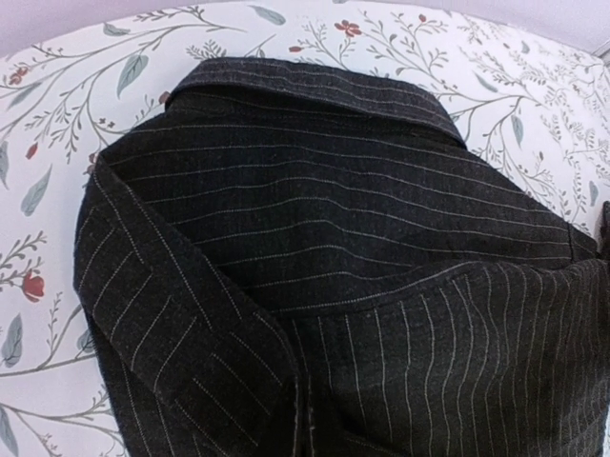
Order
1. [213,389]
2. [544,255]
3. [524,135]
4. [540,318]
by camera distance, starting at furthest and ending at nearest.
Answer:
[524,135]
[544,255]
[540,318]
[213,389]

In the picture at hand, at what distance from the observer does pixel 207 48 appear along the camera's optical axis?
0.579 feet

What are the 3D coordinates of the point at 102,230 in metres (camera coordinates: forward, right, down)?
(0.112, -0.079, 0.003)

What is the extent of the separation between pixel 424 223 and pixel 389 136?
0.171 ft

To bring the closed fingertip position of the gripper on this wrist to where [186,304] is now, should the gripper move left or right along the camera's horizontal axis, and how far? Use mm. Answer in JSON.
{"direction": "left", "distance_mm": 42}

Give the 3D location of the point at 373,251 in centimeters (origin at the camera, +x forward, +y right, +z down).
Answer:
(14.8, 3.3, 1.3)

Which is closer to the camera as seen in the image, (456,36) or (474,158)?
(474,158)

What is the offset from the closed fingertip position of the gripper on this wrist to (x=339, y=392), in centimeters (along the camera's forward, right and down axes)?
(3.2, 1.6, 2.0)

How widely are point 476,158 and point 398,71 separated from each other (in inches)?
3.12

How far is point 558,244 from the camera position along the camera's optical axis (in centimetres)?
18.9

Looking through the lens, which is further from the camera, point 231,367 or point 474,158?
point 474,158

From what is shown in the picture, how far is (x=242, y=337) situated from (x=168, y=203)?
70mm

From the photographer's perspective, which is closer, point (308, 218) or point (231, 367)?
point (231, 367)

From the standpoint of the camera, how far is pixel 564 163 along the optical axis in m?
0.222

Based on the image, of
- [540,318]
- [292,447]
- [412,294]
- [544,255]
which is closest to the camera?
[292,447]

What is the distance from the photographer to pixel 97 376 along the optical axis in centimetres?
12.4

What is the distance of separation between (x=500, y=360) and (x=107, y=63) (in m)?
0.291

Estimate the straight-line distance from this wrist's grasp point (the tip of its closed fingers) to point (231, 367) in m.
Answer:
0.029

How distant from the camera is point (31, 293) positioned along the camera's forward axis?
12.5cm

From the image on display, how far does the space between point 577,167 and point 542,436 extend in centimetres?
23.5

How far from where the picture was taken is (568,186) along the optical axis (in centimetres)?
21.7

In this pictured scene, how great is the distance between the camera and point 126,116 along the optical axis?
0.156m

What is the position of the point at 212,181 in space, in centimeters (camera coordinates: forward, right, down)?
(14.6, -4.2, -2.0)

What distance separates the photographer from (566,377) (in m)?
0.158

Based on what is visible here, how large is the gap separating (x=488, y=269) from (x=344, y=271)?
77 mm

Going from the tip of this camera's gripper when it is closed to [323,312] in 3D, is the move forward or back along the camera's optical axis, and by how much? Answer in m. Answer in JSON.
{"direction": "forward", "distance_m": 0.029}

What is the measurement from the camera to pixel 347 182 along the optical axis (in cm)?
15.5
